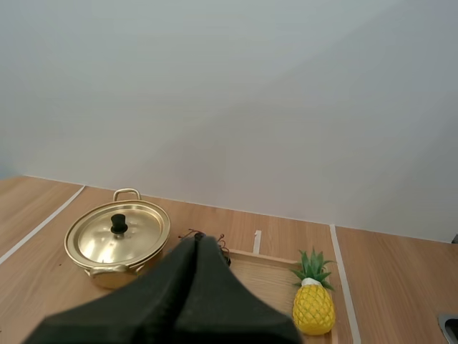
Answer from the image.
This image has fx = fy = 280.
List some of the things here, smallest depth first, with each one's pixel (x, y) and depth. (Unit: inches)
- yellow toy pineapple: [313, 312]; 14.8 in
- gold pot with lid: [114, 243]; 17.5 in
- wooden tray: [270, 279]; 19.0 in

